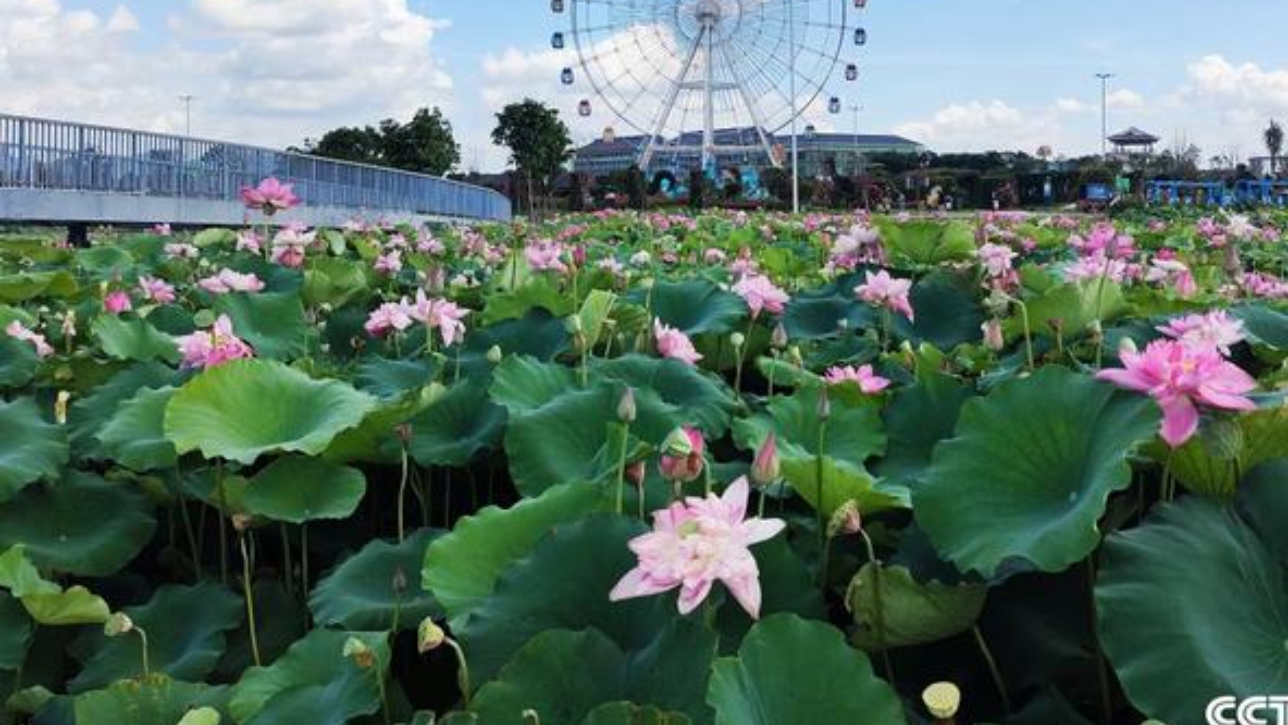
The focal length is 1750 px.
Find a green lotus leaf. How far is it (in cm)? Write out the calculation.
Position in the image: (1032, 471)
Edge pixels: (934, 543), (1134, 395)
Size in pixels = √((1134 − 934)² + (543 − 395)²) = 249 px
True size ≈ 38.6 cm
Distance = focal length × true size / size in pixels = 1750 × 38.6 / 249 = 271.3 cm
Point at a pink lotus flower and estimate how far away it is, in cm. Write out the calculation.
Position in the image: (701, 551)
Edge pixels: (610, 591), (779, 519)
Size in pixels = √((779 − 610)² + (591 − 519)²) = 184 px
True size ≈ 24.7 cm
Distance = focal length × true size / size in pixels = 1750 × 24.7 / 184 = 234.9 cm
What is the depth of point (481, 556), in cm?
277.0
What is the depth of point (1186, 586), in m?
2.366
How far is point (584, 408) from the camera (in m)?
3.305
